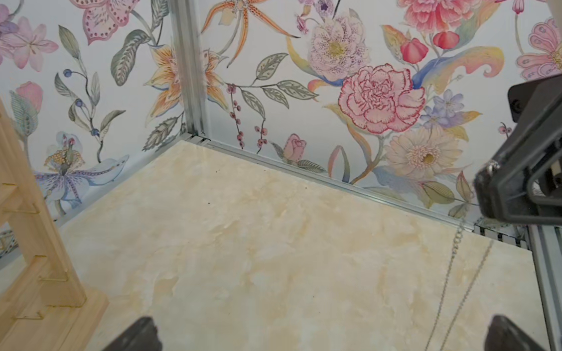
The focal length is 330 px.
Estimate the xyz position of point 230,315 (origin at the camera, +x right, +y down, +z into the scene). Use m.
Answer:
(-0.060, 0.164, 0.454)

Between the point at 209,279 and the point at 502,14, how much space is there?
55.6 cm

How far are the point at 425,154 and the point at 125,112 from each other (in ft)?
1.87

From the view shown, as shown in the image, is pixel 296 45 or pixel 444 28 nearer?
pixel 444 28

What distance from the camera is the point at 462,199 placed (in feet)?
2.04

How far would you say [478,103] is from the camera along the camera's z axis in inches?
20.47

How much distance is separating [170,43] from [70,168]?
288mm

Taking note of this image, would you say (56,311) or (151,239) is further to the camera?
(151,239)

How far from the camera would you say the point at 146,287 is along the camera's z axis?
487 mm

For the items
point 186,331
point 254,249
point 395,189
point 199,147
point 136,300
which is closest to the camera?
point 186,331

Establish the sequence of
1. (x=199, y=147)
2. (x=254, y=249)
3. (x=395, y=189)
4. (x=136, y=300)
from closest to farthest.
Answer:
(x=136, y=300)
(x=254, y=249)
(x=395, y=189)
(x=199, y=147)

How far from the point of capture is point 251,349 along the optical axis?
42.1cm

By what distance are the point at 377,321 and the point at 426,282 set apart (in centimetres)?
10.2

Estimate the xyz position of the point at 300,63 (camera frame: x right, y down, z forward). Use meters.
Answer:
(0.040, -0.206, 0.640)

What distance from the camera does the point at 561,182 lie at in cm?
12.8

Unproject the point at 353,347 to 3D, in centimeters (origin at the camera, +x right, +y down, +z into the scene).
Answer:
(9.1, 19.4, 41.7)

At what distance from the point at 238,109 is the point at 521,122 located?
2.226 feet

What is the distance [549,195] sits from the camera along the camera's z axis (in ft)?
0.42

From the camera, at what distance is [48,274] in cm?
41.2

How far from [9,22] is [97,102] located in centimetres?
16.4

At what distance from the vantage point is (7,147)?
0.33m

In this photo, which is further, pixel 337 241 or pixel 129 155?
pixel 129 155

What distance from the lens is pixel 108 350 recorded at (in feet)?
0.29
